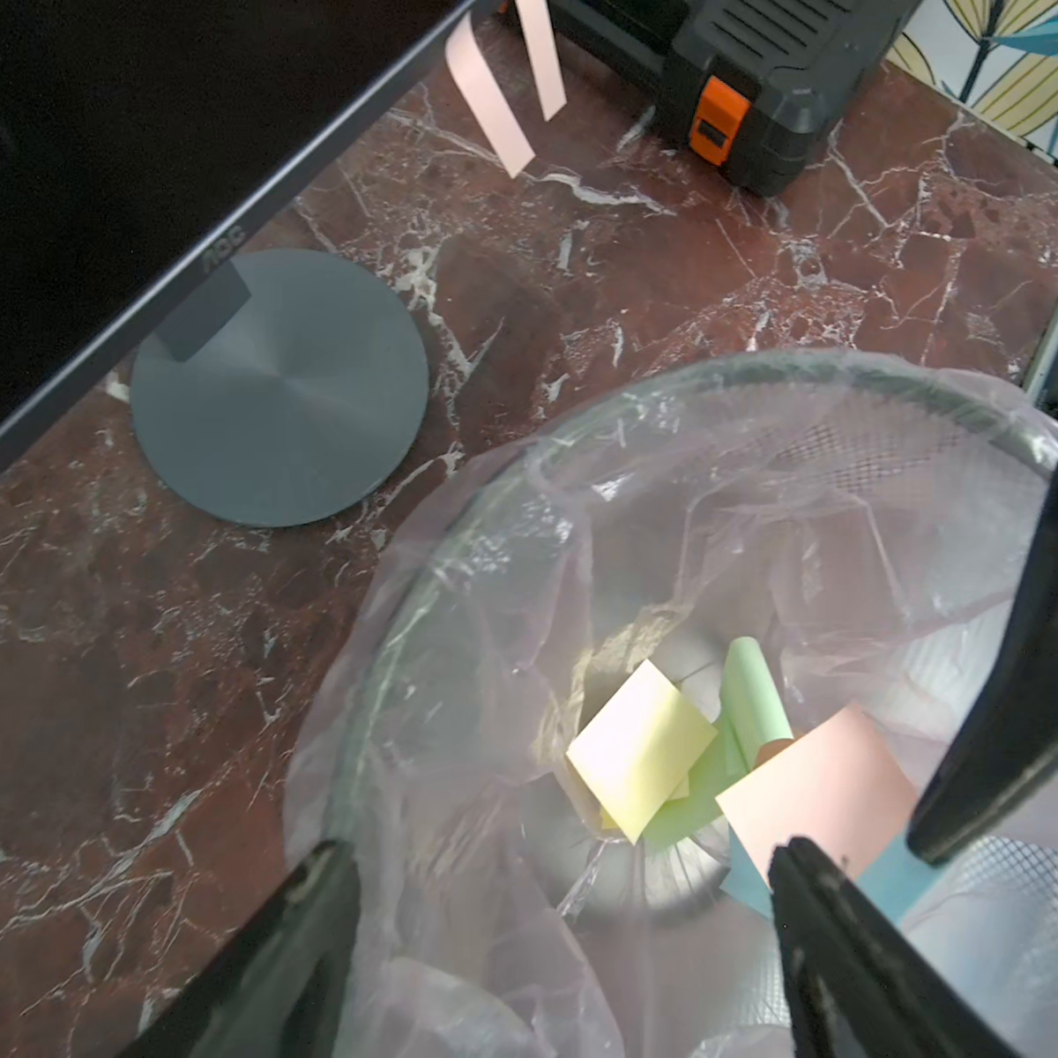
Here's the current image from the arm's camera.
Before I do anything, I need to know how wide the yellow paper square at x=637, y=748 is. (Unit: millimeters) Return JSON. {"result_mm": 70}
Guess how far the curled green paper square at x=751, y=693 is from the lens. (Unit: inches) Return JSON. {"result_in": 11.2}
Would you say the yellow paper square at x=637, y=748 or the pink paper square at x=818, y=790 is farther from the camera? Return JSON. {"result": "yellow paper square"}
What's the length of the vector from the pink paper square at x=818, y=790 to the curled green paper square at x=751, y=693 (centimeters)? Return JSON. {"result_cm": 4.9}
